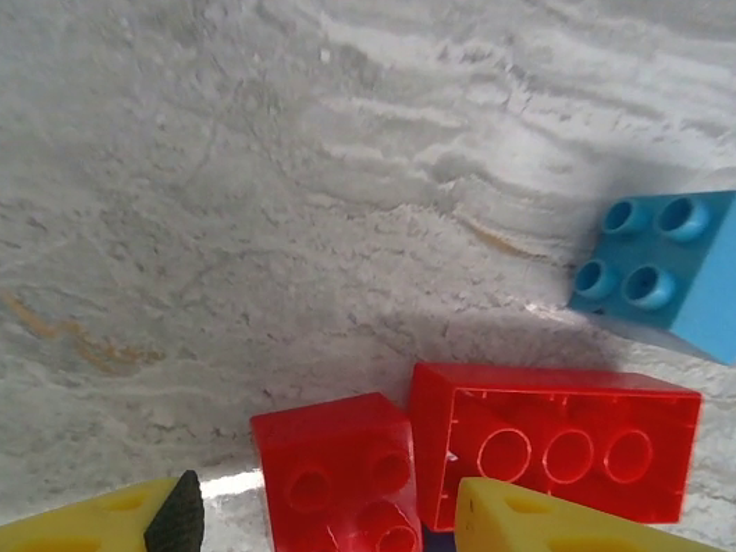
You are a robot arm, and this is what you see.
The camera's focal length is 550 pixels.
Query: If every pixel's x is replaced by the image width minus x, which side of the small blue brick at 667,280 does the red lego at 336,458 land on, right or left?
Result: right
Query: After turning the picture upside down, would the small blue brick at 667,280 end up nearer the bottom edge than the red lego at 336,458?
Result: yes
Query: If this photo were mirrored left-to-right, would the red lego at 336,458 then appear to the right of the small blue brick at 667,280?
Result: yes
